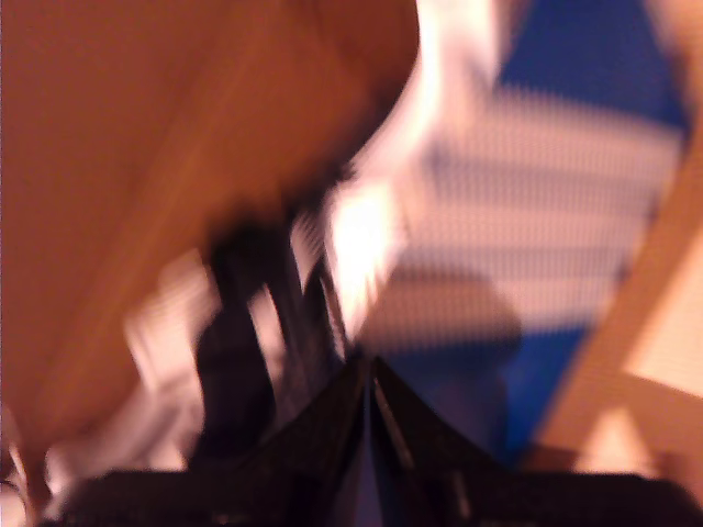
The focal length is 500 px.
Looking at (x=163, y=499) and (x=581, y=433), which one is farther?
(x=581, y=433)

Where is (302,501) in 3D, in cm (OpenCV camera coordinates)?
(-0.7, 2.9, 6.2)

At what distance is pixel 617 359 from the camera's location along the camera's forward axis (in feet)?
0.64

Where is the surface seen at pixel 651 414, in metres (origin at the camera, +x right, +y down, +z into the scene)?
(0.106, 0.055, 0.181)

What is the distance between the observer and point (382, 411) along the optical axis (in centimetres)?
10.1

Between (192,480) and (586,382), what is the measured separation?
0.597 ft

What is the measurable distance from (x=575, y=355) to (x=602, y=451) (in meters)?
0.04

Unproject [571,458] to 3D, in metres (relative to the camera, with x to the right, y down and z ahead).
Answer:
(0.082, 0.075, 0.192)

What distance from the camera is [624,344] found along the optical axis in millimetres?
196

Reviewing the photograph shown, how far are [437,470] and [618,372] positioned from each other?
0.15 m

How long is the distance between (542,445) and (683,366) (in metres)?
0.06

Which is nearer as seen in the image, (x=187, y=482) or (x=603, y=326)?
(x=187, y=482)

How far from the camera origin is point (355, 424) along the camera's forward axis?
0.10m

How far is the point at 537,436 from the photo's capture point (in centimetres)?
20.2

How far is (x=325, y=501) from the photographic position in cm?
7.6

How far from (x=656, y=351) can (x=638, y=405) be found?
2.1 cm

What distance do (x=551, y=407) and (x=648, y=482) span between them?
158mm

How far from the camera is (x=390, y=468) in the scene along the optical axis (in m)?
0.10

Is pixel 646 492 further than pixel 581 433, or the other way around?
pixel 581 433

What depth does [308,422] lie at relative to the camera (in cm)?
9.5

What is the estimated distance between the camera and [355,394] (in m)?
0.11
